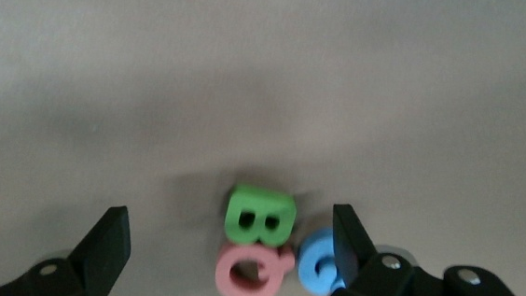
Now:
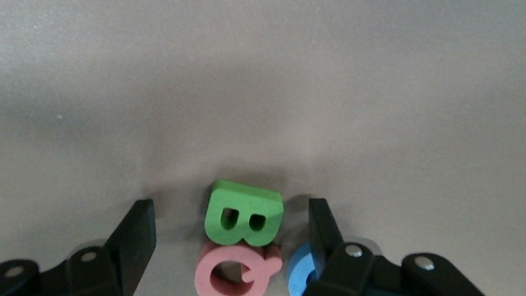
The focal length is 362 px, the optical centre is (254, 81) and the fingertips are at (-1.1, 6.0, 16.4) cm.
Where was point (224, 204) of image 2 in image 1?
[242, 207]
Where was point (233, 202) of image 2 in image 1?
[250, 205]
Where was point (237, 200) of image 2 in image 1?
[253, 203]
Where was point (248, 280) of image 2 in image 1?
[264, 277]
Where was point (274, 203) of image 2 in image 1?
[288, 205]
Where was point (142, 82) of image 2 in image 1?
[155, 88]
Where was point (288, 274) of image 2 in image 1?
[298, 265]
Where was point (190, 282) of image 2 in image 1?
[211, 279]
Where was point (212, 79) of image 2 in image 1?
[221, 84]
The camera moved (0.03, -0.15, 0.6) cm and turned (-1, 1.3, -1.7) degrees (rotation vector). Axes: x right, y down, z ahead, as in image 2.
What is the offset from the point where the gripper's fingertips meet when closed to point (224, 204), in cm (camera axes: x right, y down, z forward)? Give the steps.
In image 1: (242, 207)
Lens distortion: small
Without the rotation = (242, 207) rotated by (1, -1.3, 1.7) degrees = (230, 200)
Disparity in x = 230 - 224 = 6 px, too small to triangulate
Estimated depth ≈ 14.8 cm
Right of the camera = (x - centre x) · depth / focal length = (224 - 254) · 14.8 / 362 = -1.2 cm
Down from the camera = (y - centre y) · depth / focal length = (204 - 81) · 14.8 / 362 = 5.0 cm
Offset = (right, down, depth) - fingertips = (-1.2, 5.0, 14.8) - (-1.1, 6.0, 16.4) = (-0.1, -1.0, -1.6) cm
Between the fingers? maybe
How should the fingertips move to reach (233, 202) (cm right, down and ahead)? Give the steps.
In image 1: (250, 205)
Lens distortion: small
Without the rotation = (250, 205) rotated by (1, -1.3, 1.7) degrees = (238, 198)
Disparity in x = 238 - 233 = 5 px, too small to triangulate
Estimated depth ≈ 14.8 cm
Right of the camera = (x - centre x) · depth / focal length = (233 - 254) · 14.8 / 362 = -0.9 cm
Down from the camera = (y - centre y) · depth / focal length = (202 - 81) · 14.8 / 362 = 4.9 cm
Offset = (right, down, depth) - fingertips = (-0.9, 4.9, 14.8) - (-1.1, 6.0, 16.4) = (0.2, -1.1, -1.6) cm
Between the fingers? maybe
